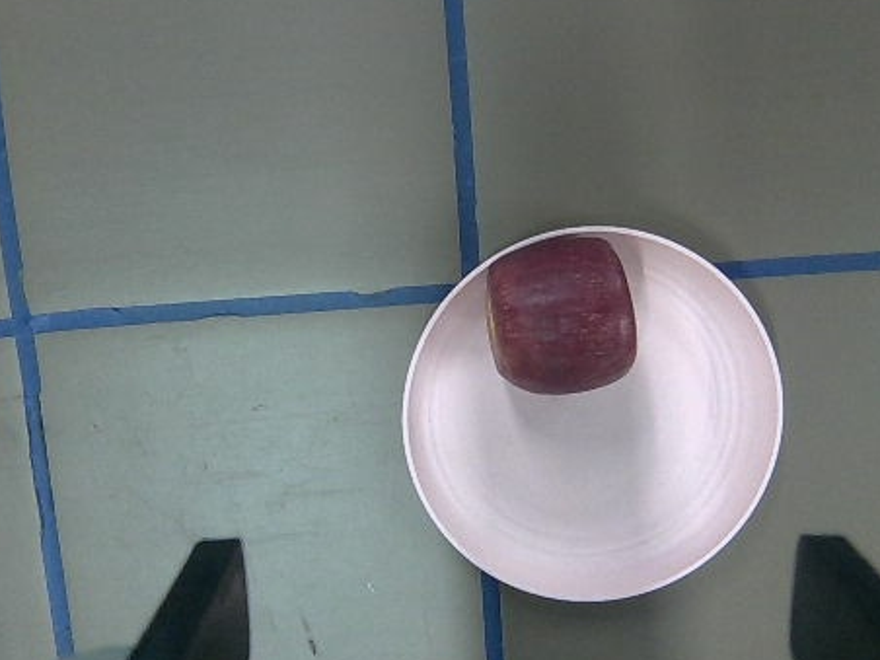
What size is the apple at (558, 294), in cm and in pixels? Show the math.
Real size ~ 7.2 cm
Endpoints: (552, 239), (569, 392)
Apparent size = sqrt((569 - 552)**2 + (392 - 239)**2) = 154 px
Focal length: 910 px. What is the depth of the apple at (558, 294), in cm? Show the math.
Depth = focal length * real size / apparent size = 910 * 7.2 / 154 = 42.5 cm
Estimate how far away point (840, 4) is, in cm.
46.6
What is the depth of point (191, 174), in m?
0.47
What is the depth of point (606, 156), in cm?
47.4
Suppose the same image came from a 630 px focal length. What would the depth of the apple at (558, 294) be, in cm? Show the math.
Depth = focal length * real size / apparent size = 630 * 7.2 / 154 = 29.5 cm
